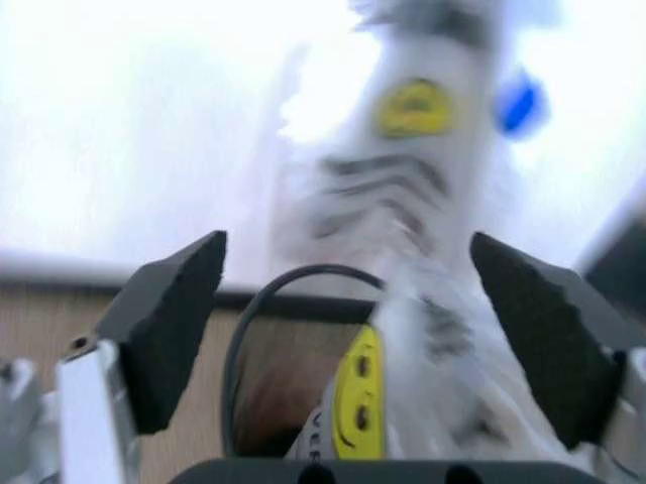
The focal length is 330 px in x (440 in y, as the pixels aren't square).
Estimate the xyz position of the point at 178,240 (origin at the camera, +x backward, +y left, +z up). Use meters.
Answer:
(-0.498, 0.219, 0.002)

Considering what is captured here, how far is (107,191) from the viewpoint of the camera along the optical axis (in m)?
0.44

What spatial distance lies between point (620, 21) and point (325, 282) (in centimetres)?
49.7

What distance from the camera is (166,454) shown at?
0.46 m

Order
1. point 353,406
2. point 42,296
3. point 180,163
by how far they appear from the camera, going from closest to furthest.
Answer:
point 353,406
point 180,163
point 42,296

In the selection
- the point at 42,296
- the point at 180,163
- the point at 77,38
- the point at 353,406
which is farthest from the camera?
the point at 42,296

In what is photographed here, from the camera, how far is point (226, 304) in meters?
0.59

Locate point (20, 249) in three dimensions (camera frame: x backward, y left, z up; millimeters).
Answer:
(-468, 435, -8)

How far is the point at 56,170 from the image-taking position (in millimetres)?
416

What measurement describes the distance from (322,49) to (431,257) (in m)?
0.26

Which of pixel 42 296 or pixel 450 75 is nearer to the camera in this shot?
pixel 450 75

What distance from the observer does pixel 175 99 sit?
1.286ft

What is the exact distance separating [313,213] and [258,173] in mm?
96

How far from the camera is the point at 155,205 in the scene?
18.22 inches

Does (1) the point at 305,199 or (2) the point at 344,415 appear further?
(1) the point at 305,199

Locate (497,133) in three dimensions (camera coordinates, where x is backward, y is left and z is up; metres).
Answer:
(-0.371, -0.198, 0.092)

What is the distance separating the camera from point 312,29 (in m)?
0.35

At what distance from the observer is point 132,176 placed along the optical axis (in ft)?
1.43

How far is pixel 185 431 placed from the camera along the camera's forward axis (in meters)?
0.48

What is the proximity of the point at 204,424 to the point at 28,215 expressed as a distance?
32.6 cm

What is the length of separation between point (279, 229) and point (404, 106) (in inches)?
7.74

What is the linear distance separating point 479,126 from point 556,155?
0.807ft

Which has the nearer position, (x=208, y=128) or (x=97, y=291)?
(x=208, y=128)
